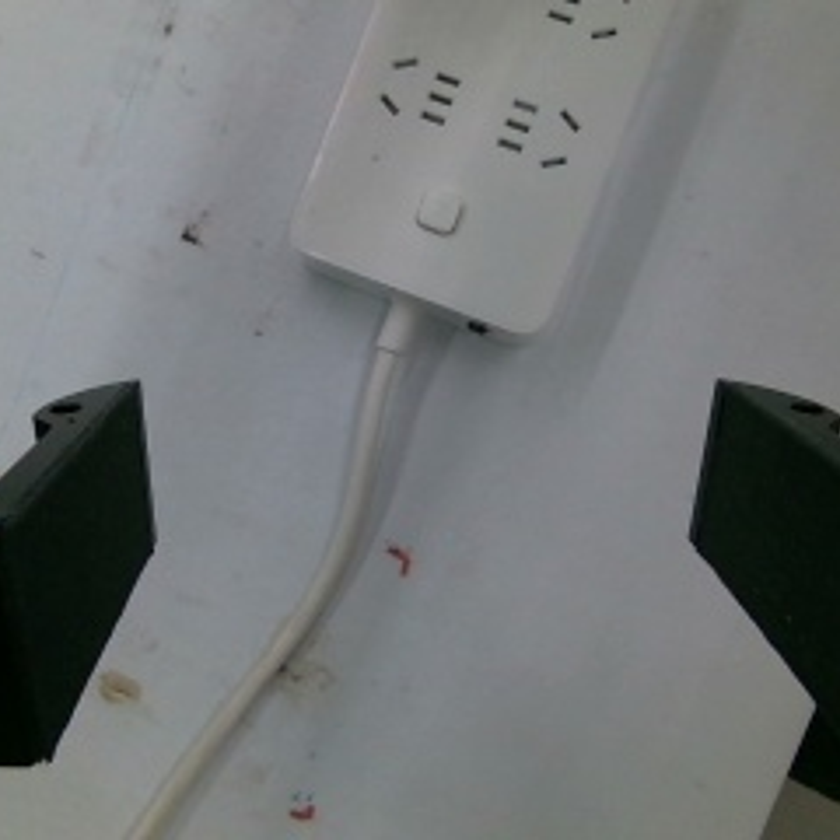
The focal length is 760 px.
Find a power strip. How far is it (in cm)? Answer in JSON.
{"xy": [495, 82], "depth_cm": 23.3}
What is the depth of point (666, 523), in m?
0.256
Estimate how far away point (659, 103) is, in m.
0.256
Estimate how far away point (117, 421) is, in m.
0.100
